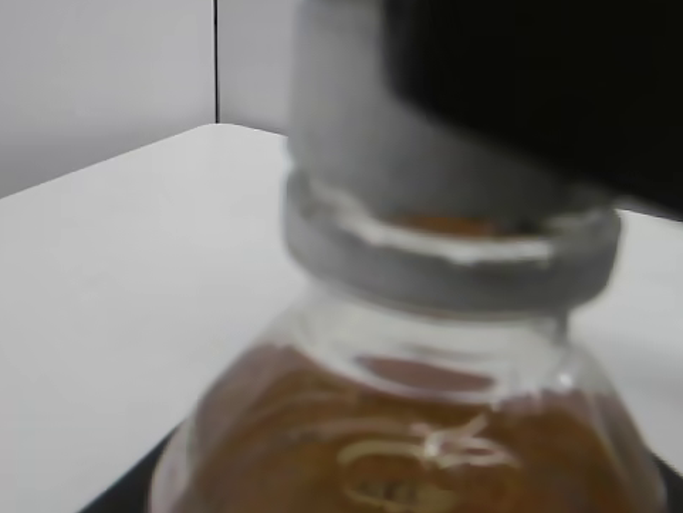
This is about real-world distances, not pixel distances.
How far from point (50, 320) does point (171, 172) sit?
0.820ft

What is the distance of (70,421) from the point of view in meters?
0.332

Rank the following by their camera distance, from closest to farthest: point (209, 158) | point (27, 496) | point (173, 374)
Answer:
point (27, 496) < point (173, 374) < point (209, 158)

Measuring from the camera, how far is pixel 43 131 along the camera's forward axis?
62.1cm

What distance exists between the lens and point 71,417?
33.5 centimetres

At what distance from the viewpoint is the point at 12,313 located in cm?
41.1

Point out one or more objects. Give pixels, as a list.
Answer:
- cap (358, 100)

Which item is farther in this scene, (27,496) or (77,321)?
(77,321)

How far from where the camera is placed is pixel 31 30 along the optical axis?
0.584 m

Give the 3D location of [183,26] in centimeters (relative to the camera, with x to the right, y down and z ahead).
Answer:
(-15.6, -22.9, 71.1)

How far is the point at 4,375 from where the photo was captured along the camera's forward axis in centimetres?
36.0

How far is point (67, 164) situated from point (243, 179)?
16.2cm

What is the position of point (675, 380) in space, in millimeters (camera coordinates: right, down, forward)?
(191, 71, 392)

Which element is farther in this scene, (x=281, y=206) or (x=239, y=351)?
(x=281, y=206)

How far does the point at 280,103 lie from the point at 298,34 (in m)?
0.082

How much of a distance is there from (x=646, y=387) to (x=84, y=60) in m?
0.527

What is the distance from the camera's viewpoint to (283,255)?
50.3 centimetres

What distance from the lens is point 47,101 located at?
0.616 meters
